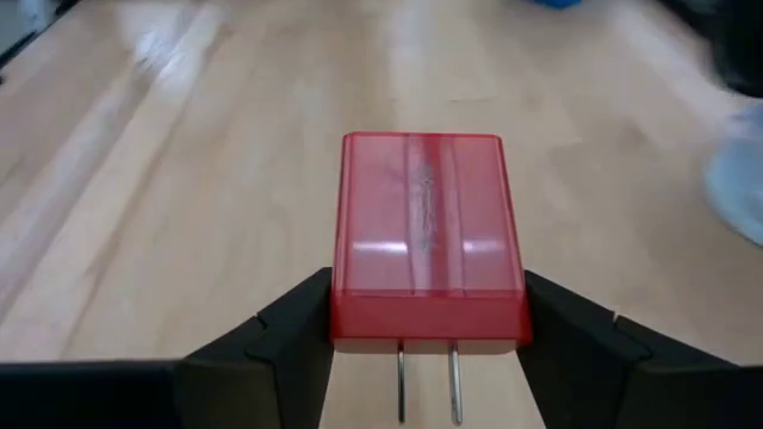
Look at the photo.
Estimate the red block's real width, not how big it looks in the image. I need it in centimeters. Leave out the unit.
4.3
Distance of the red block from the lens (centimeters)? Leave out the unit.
8.5
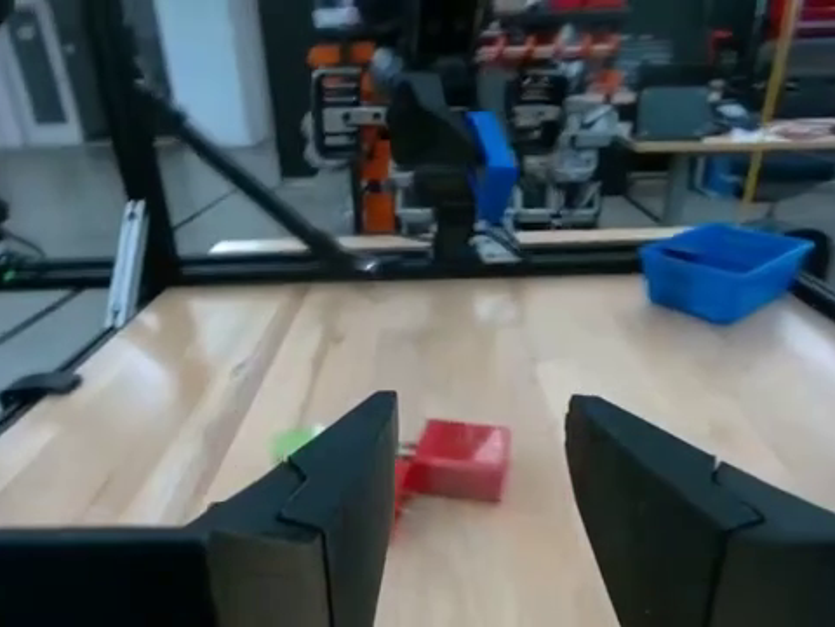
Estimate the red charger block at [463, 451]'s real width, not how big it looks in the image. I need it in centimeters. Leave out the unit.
5.5
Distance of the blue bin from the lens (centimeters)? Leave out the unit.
54.5
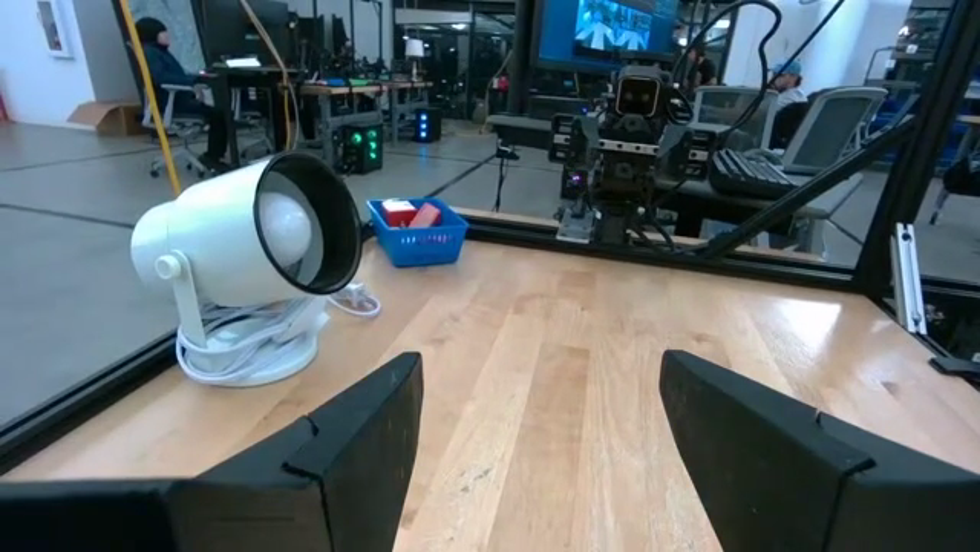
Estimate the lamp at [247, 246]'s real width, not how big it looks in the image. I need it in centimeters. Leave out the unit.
14.7
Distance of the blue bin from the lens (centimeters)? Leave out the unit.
65.6
